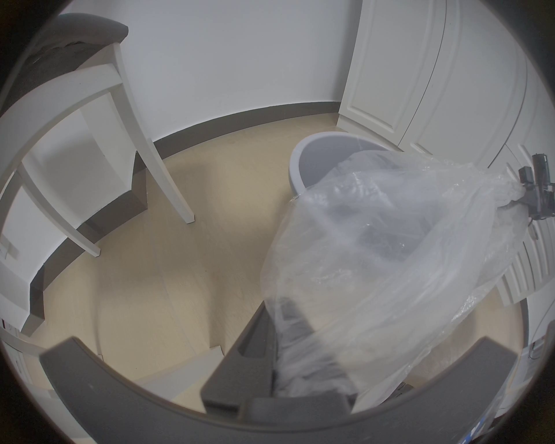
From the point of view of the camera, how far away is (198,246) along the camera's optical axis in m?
0.351

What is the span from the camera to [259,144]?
0.620 meters

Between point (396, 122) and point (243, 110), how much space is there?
748 millimetres

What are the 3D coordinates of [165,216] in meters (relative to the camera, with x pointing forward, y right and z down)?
(0.391, -0.338, -0.016)

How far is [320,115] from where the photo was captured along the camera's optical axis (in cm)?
90.2

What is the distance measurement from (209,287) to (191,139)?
0.644 metres

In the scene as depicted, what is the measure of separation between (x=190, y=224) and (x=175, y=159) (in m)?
0.388

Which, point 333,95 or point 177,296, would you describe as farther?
point 333,95

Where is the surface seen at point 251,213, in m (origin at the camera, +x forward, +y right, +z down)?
(0.413, -0.071, -0.024)

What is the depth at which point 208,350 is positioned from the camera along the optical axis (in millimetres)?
225

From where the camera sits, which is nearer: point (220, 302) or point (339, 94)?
point (220, 302)

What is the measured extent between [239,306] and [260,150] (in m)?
0.571

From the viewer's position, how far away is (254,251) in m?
0.353

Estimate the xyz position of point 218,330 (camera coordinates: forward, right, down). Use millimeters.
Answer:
(251, -119, 220)

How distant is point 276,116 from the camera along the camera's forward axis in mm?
757

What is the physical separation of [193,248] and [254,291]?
187 millimetres

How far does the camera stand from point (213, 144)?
61.6cm

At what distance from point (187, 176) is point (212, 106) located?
349 mm

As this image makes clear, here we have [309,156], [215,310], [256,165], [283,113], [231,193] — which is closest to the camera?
[309,156]

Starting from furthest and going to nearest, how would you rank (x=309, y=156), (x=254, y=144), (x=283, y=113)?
(x=283, y=113) > (x=254, y=144) > (x=309, y=156)

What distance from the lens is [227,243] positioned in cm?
36.0

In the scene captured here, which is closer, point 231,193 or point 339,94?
point 231,193

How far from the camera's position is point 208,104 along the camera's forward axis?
1.684ft
